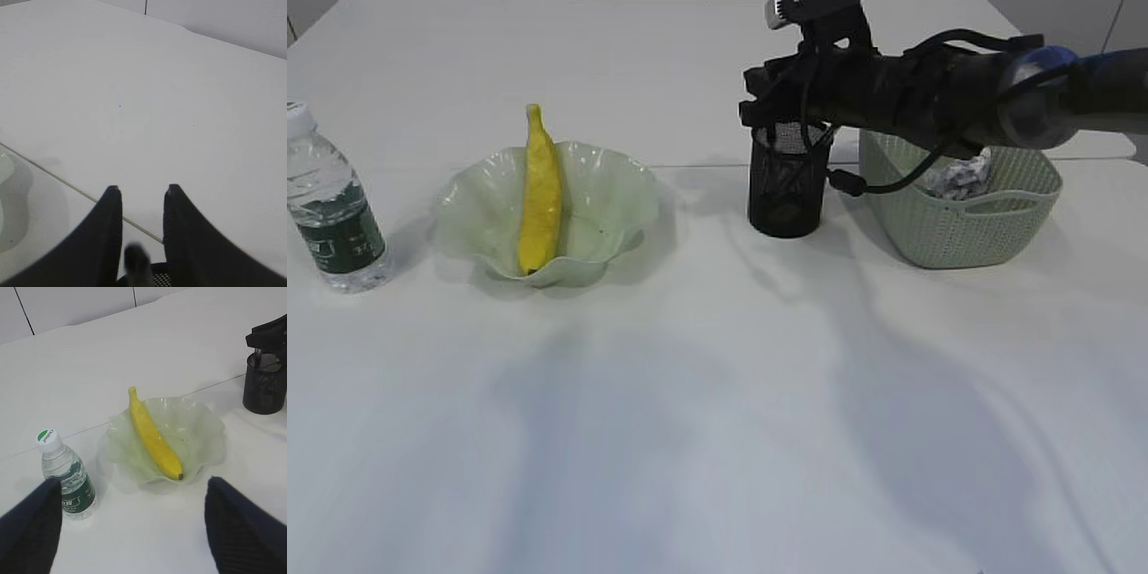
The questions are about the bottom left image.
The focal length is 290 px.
### What's the approach-axis offset to the bottle seen at x=66, y=482 from the fingertips? A rough figure will do. Reply in plain English.
Still 26 cm.

### does the gripper need to shift left to line up with the bottle seen at x=66, y=482
Yep.

